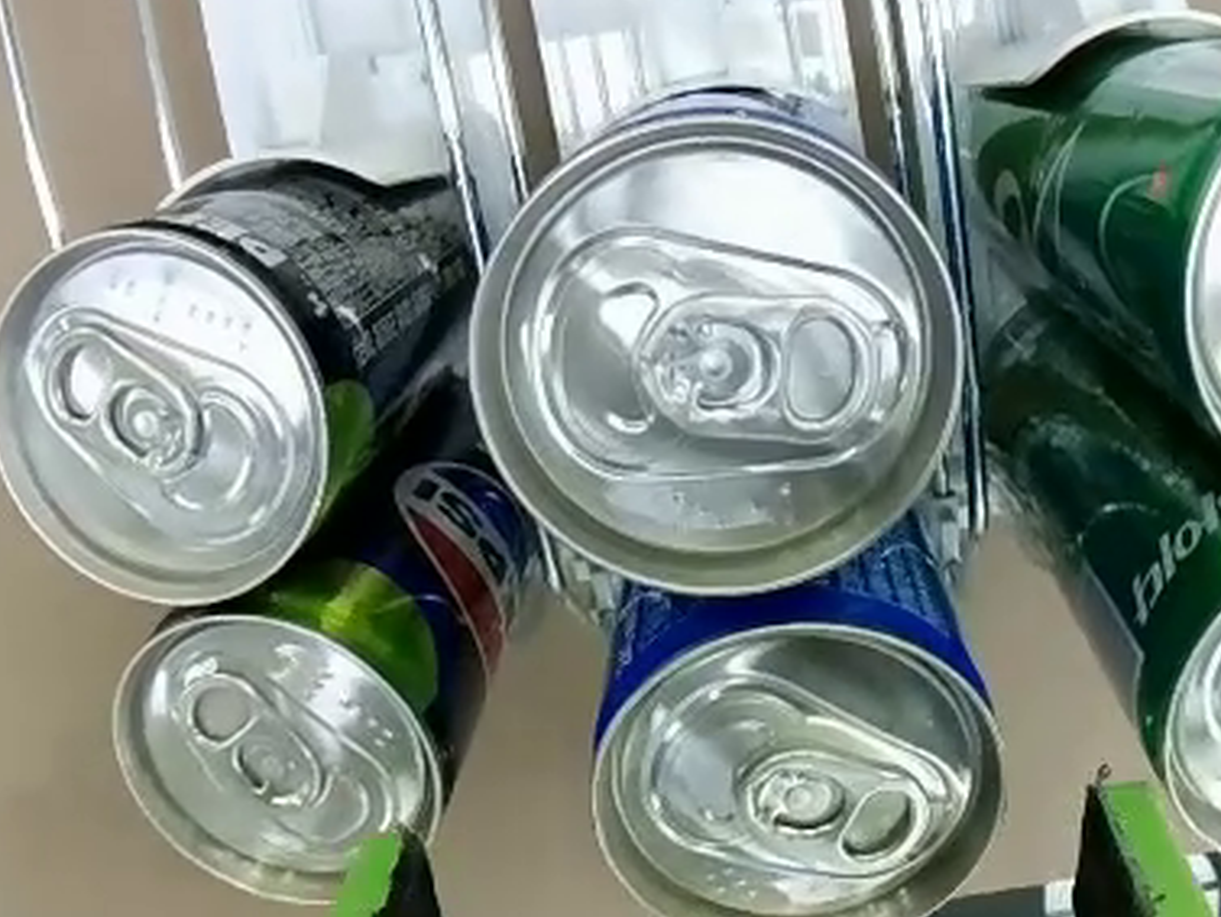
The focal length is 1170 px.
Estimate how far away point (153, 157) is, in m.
0.25
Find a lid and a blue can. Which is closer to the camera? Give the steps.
Lid: pixel (267, 746), depth ≈ 15.9 cm
Blue can: pixel (798, 769), depth ≈ 13.6 cm
Depths: 13.6 < 15.9
Answer: blue can
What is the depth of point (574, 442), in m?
0.12
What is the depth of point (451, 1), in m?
0.23
